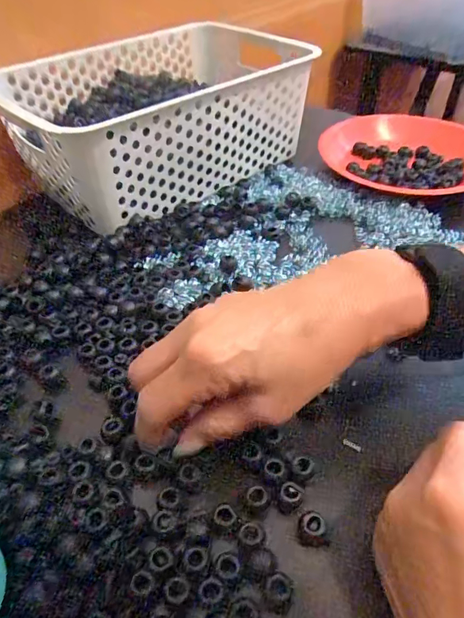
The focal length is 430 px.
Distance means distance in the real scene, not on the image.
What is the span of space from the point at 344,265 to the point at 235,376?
8.2cm

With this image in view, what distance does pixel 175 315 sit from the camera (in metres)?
0.339

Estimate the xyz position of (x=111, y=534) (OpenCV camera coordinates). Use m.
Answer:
(-0.062, 0.117, 0.217)

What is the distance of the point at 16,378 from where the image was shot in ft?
0.983

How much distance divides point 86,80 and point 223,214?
26.2cm

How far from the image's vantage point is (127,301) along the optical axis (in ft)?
1.156

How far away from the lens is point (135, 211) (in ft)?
1.384

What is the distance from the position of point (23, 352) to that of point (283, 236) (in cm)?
24.8

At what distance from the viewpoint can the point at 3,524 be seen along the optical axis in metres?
0.217

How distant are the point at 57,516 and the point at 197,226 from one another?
28.6cm

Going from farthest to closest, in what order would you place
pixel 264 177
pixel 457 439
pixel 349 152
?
pixel 349 152, pixel 264 177, pixel 457 439

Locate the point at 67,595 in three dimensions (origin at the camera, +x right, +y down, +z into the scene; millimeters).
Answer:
(-78, 136, 198)

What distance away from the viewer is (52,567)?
8.09 inches

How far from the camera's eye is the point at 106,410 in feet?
0.899

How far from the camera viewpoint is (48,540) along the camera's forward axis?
0.213 metres

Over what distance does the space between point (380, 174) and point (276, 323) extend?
34.2 cm

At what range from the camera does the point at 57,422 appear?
0.888 ft

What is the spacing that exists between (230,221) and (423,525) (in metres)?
0.319

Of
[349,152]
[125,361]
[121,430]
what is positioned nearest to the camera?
[121,430]

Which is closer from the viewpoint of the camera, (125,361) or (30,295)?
(125,361)

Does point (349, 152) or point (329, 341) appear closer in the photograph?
point (329, 341)

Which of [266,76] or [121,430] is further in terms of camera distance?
[266,76]

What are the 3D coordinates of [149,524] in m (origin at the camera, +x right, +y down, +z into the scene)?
(-0.044, 0.114, 0.221)
